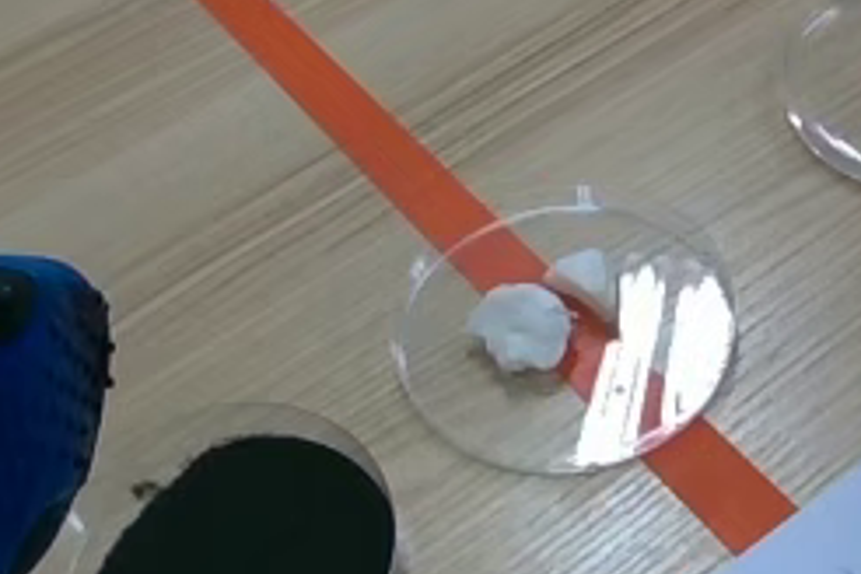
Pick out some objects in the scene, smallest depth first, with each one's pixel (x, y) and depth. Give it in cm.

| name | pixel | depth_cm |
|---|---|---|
| white stone | [523, 330] | 33.7 |
| clear glass dish | [621, 393] | 33.8 |
| white stone | [586, 274] | 34.7 |

